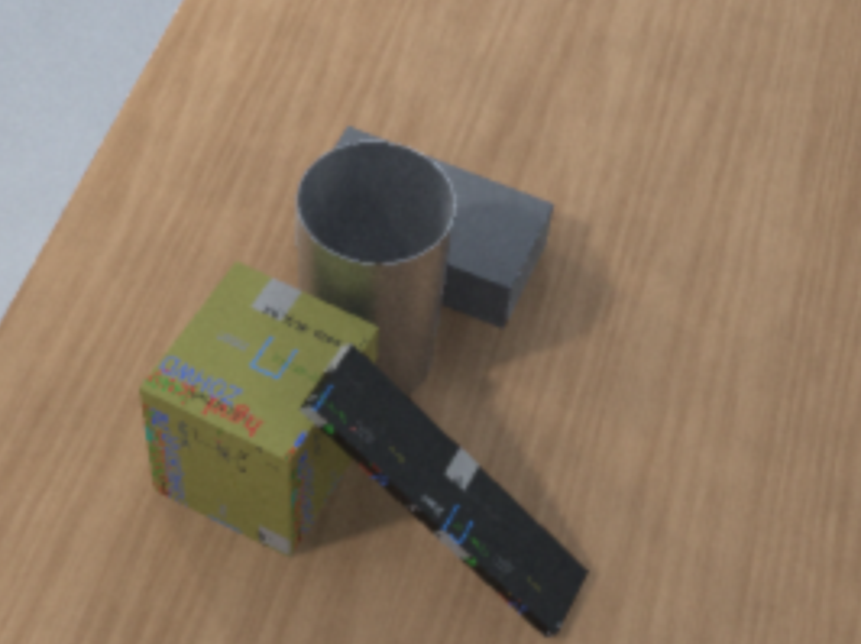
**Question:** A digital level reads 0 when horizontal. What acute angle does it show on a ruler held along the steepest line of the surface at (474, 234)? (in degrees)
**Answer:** 0 deg

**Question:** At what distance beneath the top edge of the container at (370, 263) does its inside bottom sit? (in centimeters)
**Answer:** 16.9 cm

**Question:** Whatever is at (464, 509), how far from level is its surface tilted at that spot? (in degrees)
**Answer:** 37 deg

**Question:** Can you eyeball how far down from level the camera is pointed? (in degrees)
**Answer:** 55 deg

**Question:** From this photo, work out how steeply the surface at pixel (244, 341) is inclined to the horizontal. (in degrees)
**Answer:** 0 deg

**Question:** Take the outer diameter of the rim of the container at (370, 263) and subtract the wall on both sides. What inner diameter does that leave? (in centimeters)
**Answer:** 9.8 cm

